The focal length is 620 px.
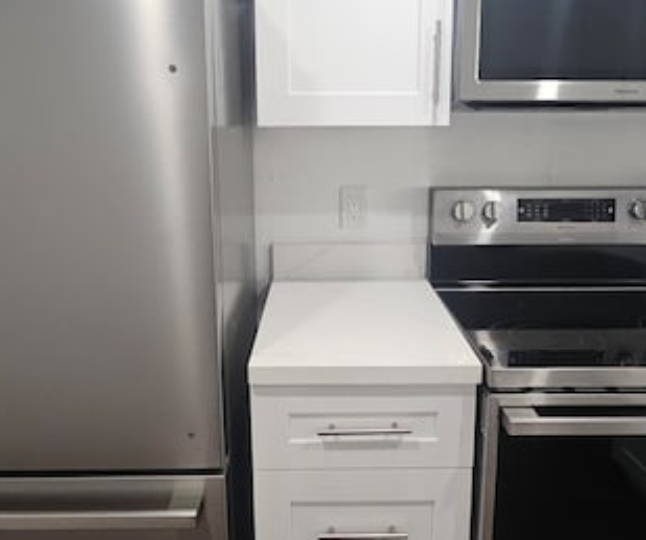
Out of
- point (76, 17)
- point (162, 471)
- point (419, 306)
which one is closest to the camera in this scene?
point (76, 17)

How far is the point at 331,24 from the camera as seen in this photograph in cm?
148

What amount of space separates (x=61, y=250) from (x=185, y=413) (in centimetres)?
39

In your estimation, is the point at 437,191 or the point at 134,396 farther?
the point at 437,191

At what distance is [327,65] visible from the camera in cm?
151

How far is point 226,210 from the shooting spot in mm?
1299

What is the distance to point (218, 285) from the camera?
1.20 meters

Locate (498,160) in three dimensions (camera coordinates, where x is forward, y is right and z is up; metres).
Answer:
(1.83, 0.53, 0.33)

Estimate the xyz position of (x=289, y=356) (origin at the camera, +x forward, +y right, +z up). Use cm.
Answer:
(133, -7, -18)

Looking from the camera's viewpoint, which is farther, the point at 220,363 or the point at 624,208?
the point at 624,208

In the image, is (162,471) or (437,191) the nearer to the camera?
(162,471)

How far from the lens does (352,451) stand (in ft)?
4.43

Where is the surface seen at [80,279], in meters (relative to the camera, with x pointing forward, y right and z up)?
(1.16, -0.45, -0.01)

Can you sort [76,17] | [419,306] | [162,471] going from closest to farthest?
1. [76,17]
2. [162,471]
3. [419,306]

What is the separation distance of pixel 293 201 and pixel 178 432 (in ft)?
2.76

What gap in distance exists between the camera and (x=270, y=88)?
1516 millimetres

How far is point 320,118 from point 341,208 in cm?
39

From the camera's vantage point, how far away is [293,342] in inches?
55.2

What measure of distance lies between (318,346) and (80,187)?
59 cm

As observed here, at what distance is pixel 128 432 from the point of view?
4.06ft

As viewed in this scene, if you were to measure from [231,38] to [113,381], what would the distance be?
2.58 ft

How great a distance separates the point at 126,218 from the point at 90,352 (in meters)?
0.27

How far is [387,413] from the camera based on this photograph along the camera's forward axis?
52.3 inches
